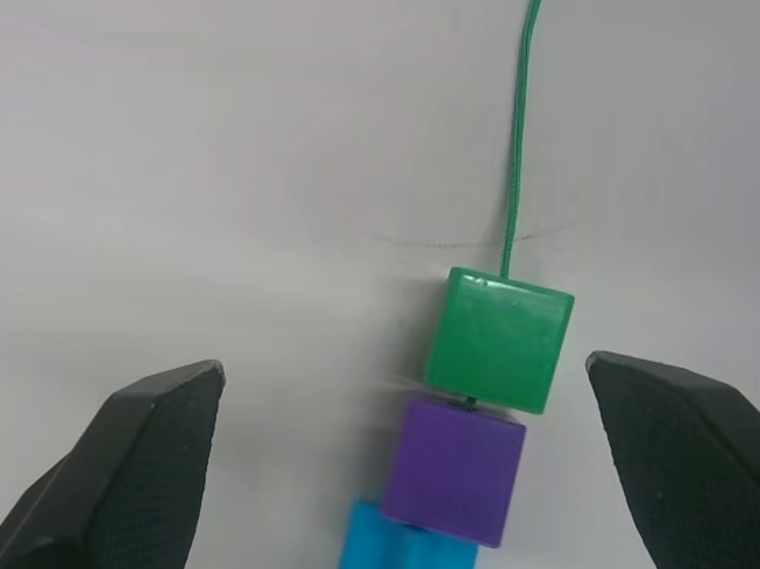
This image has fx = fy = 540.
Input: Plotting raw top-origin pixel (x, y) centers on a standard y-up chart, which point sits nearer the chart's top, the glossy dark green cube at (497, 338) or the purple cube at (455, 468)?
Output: The purple cube.
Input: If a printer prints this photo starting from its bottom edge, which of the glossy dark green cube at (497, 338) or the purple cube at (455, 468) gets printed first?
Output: The purple cube.
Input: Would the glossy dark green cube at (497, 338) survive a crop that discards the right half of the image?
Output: No.
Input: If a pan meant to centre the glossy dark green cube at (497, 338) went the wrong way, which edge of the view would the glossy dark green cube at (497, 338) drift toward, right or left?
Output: Right.
